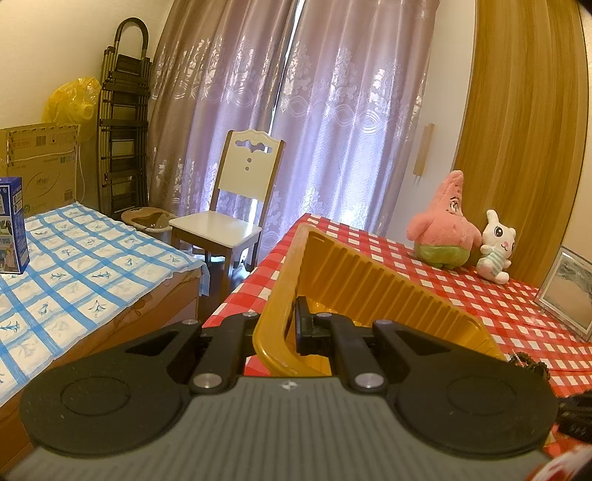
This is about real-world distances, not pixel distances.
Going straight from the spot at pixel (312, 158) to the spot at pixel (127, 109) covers 1385 millimeters.
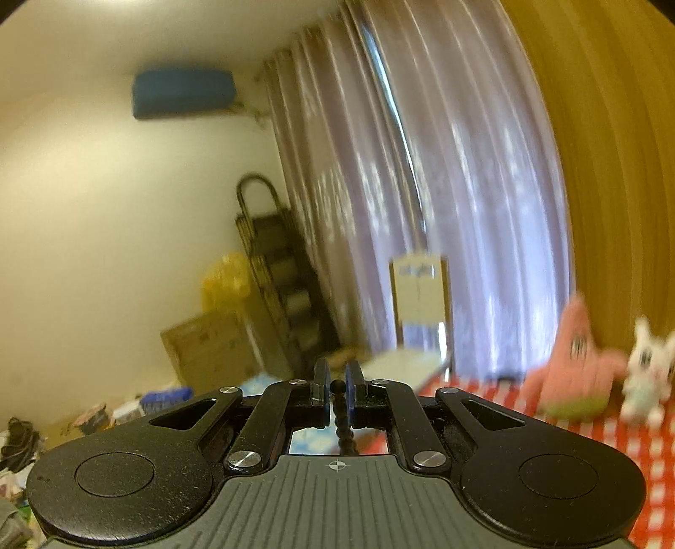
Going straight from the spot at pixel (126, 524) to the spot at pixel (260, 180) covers 2492 millimeters.
